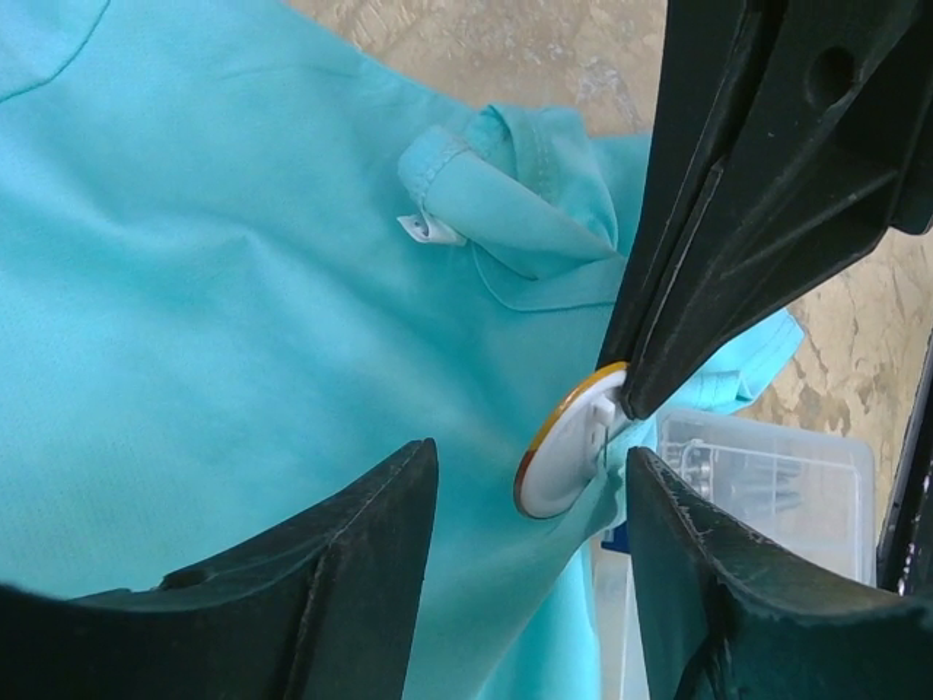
Where's the T-shirt near 156,292 relative to the claw, left or right?
(A) right (B) left
B
Estimate how much forward motion is left before the fingertips come level with the T-shirt near 156,292.
(A) 5.5 cm (B) 3.0 cm
A
